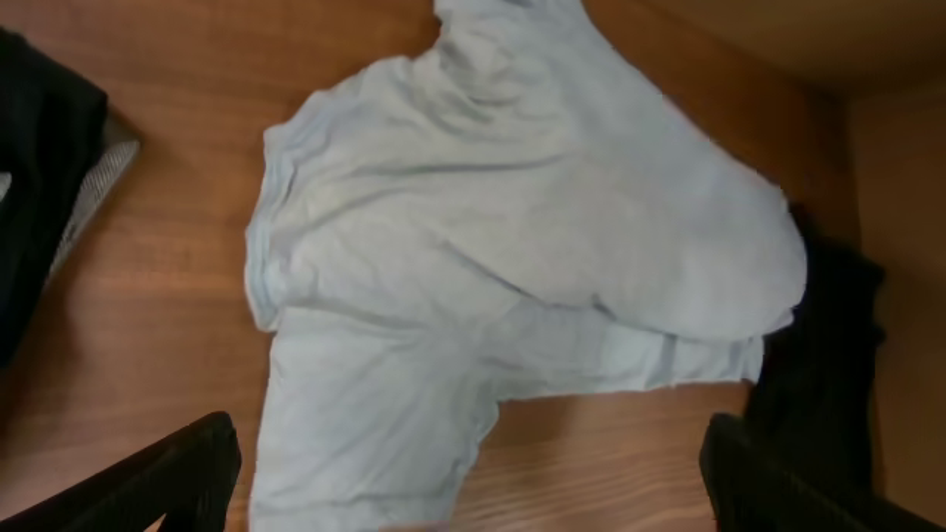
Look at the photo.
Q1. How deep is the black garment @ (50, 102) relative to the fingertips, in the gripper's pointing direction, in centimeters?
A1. around 16.3 centimeters

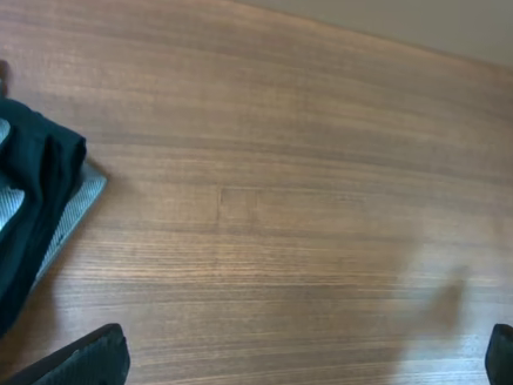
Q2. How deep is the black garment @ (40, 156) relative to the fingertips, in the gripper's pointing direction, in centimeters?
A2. around 19.2 centimeters

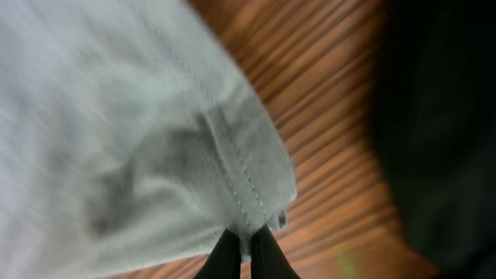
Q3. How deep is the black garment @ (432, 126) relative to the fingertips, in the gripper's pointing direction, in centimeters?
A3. around 1.9 centimeters

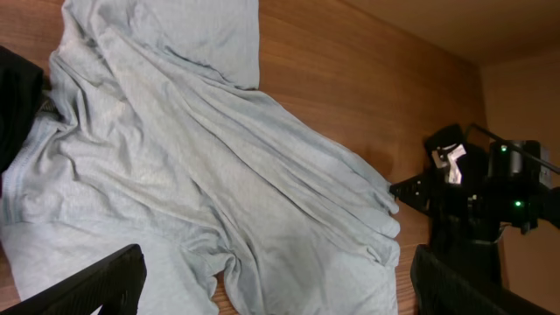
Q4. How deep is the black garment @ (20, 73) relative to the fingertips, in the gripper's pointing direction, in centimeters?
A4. around 16.4 centimeters

